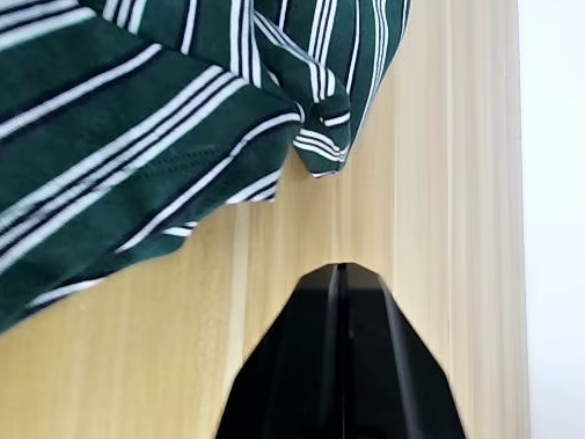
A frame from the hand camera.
Estimate how far from the lens the point at (x=28, y=317) is. In inches, please. -> 4.0 inches
How far into the scene is the point at (x=357, y=224), counting from the camera, in inches? -> 8.9 inches
Of the point at (x=176, y=379) and the point at (x=1, y=122), which is a longer way from the camera? -> the point at (x=176, y=379)
How distant is the point at (x=90, y=167) from the point at (x=28, y=317), in inches? -> 1.8 inches
what is distance of the point at (x=58, y=180) to the camera
In inches, please. -> 3.8 inches
how far is it the point at (x=380, y=264) to the point at (x=357, y=224)
In inches, please. -> 1.6 inches
How far away does the point at (x=90, y=167) sit from the point where this was shot, in inches? -> 4.0 inches
What depth does the camera see the point at (x=380, y=264) at, in inches? -> 9.6 inches
